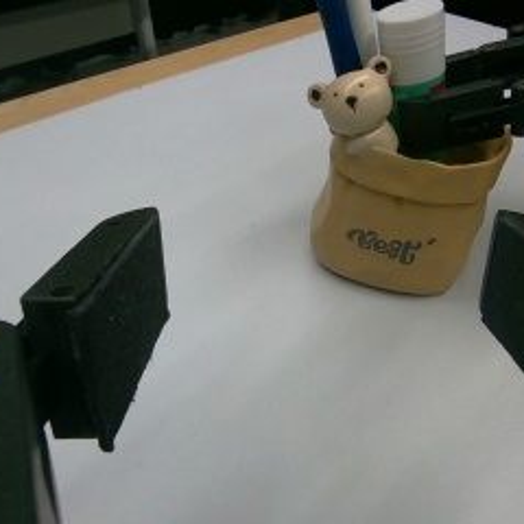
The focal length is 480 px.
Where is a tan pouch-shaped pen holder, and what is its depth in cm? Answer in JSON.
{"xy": [400, 206], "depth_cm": 20.2}
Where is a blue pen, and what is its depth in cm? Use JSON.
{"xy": [339, 29], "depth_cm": 19.4}
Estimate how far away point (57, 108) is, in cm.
42.3
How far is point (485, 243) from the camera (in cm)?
27.2
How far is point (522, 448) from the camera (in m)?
0.183
